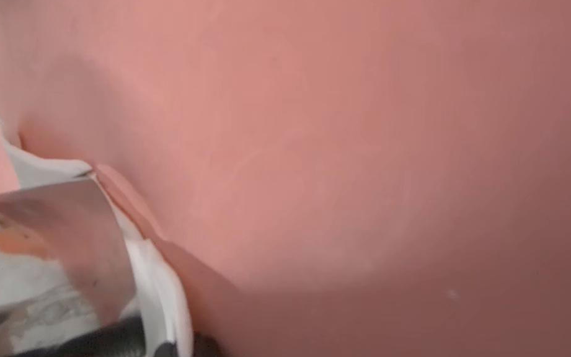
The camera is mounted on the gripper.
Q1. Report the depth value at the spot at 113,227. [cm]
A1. 10.3 centimeters

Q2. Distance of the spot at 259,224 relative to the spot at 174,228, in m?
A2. 0.027 meters

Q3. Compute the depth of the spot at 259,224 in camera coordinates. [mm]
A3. 79 millimeters

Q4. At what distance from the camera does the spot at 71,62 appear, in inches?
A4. 4.2 inches

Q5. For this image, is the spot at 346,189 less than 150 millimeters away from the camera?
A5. yes

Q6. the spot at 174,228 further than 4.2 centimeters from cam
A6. yes

